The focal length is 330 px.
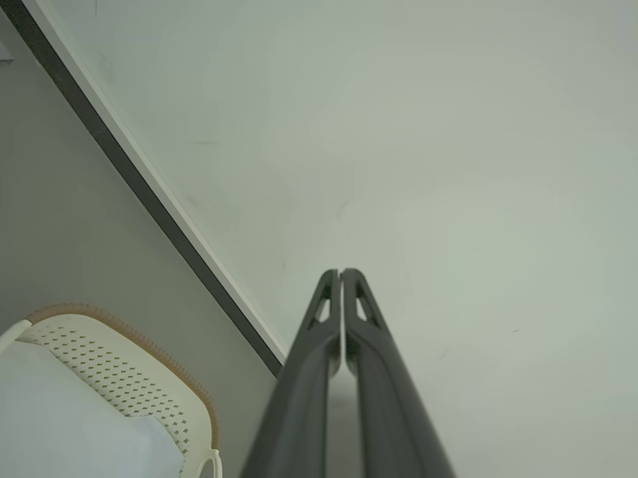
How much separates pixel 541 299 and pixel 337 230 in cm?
43.5

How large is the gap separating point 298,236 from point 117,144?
0.37m

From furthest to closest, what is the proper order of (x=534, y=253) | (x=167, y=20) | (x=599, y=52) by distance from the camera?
(x=534, y=253) → (x=167, y=20) → (x=599, y=52)

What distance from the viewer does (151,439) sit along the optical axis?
1.510ft

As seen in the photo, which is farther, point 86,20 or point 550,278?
point 550,278

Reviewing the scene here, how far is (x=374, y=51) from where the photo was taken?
0.48 m

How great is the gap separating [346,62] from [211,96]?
0.749 ft

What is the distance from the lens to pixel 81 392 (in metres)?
0.40

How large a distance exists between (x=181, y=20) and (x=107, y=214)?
1.134 ft

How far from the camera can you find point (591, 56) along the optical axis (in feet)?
1.43

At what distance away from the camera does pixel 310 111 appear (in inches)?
21.09

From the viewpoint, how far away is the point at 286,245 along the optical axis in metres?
0.66

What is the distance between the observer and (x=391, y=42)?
0.47 meters

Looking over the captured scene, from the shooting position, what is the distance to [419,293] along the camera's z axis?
2.184 feet

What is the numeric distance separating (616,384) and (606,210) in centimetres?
46.8

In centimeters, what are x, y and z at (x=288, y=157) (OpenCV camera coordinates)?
(-5.3, -14.2, 57.8)

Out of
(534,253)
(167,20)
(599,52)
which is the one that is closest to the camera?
(599,52)

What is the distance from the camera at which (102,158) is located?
0.62 meters

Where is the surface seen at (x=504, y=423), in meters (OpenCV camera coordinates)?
(0.492, 0.491, 0.808)

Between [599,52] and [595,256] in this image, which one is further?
[595,256]

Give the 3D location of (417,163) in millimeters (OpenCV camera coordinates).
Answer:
(165, -127, 546)

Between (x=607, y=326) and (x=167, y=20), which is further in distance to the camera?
(x=607, y=326)

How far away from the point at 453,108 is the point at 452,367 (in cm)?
58.0
